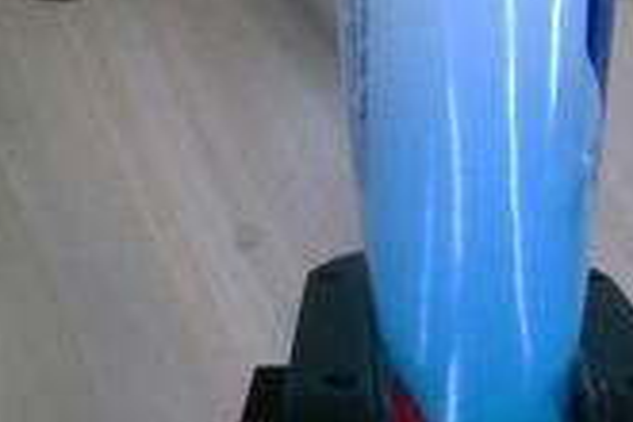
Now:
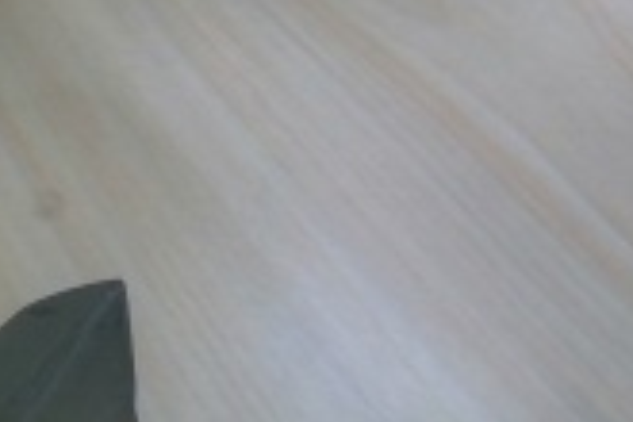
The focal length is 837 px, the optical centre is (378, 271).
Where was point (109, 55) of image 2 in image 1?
[297, 91]
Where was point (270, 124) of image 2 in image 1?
hidden
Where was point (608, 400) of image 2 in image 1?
out of view
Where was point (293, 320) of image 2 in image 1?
hidden
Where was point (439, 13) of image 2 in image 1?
hidden
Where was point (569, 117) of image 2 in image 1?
out of view
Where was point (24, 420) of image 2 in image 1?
on the gripper
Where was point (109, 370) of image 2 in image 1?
on the gripper
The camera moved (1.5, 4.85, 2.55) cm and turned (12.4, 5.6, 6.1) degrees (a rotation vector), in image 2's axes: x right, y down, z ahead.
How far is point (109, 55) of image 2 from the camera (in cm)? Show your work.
Match in image 1: (297, 91)
Lens distortion: small
Corrected for the turn = (297, 91) rotated by (-12.4, -5.6, -6.1) degrees = (207, 287)
Parallax in y = 287 - 55 = 232 px
Pixels from centre = 287 - 271 = 16 px
Depth = (focal length · move down - pixels from centre · move ahead) / parallax = (837 · 4.85 - 16 · 2.55) / 232 = (4059.45 - 40.8) / 232 = 4018.65 / 232 = 17.3 cm
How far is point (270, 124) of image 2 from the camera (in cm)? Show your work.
Match in image 1: hidden, so can't triangulate
Estimated depth ≈ 16.3 cm
